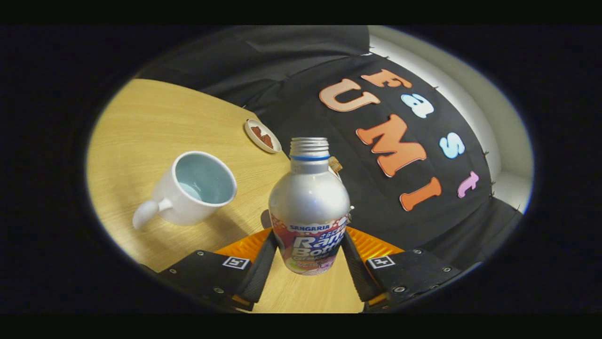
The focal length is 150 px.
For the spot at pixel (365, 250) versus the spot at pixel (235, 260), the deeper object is the spot at pixel (365, 250).
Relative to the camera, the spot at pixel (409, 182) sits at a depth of 69.9 cm.
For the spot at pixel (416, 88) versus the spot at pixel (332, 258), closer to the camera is the spot at pixel (332, 258).
